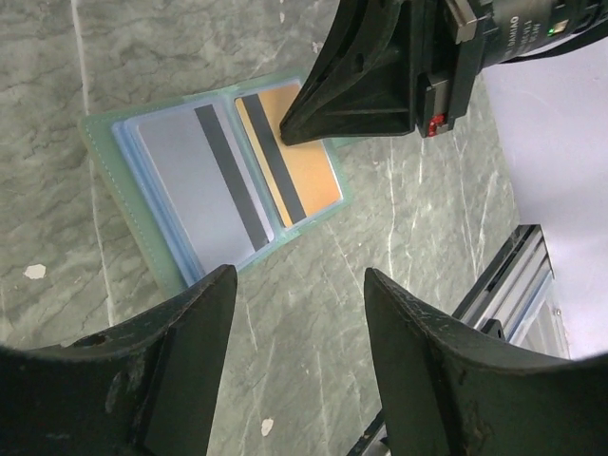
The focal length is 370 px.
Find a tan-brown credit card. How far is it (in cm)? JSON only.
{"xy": [298, 171], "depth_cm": 25.1}
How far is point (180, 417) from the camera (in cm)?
9.1
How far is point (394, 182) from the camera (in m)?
0.325
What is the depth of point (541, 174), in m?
0.494
